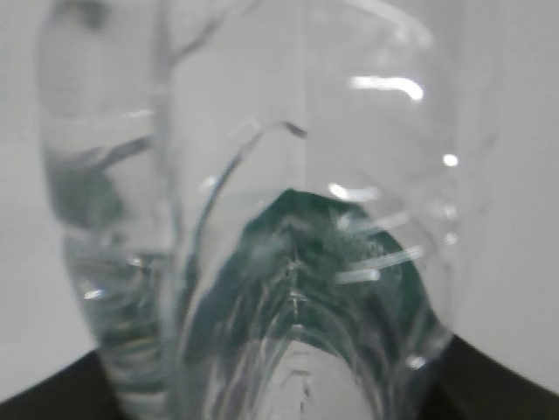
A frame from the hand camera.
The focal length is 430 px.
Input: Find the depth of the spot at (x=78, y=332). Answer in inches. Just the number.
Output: 13
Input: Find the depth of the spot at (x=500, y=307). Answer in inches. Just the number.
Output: 12
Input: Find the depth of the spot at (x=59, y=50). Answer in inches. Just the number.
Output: 10
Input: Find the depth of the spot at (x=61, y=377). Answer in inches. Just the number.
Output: 3
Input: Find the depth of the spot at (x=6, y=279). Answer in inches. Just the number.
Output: 10
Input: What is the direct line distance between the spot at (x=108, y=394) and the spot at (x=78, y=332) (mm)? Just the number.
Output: 300
